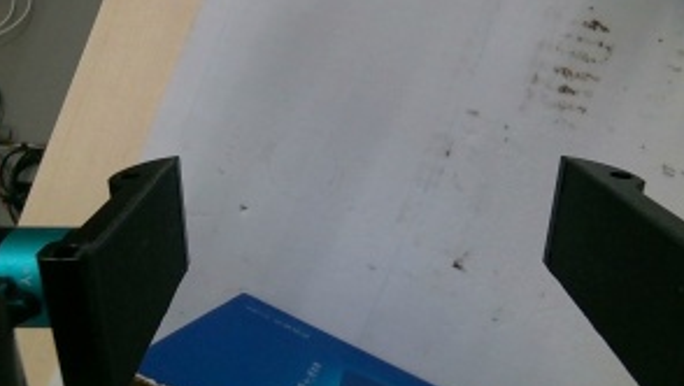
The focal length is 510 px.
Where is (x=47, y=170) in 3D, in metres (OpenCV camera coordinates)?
(-0.245, -0.018, 0.410)

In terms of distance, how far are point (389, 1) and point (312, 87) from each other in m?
0.080

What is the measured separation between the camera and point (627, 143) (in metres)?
0.329

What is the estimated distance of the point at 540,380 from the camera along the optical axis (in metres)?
0.339

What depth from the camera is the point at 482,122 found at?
1.118 feet

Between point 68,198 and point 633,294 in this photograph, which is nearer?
point 633,294

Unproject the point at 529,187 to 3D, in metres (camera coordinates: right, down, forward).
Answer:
(0.123, -0.004, 0.338)

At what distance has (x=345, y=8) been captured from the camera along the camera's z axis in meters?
0.352

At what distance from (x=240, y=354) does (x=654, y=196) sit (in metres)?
0.273

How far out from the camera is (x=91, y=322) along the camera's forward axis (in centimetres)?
7.2

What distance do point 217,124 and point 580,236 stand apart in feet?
0.996

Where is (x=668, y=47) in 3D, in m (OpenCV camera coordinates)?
(0.208, -0.093, 0.324)

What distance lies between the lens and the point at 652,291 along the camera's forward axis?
0.268 feet

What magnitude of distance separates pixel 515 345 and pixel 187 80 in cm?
29.6

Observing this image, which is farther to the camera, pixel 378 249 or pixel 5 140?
pixel 5 140

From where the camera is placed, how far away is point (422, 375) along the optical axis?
350 mm

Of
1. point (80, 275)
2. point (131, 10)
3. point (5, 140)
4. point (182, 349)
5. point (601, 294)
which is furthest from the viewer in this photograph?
point (5, 140)

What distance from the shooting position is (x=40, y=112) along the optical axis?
1130 mm

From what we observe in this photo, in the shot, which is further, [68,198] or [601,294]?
[68,198]

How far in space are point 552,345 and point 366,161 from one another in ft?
0.564

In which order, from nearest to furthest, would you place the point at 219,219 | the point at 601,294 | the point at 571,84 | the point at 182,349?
the point at 601,294 → the point at 182,349 → the point at 571,84 → the point at 219,219

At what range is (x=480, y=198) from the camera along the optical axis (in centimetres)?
34.2

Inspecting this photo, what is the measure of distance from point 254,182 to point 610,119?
9.55 inches
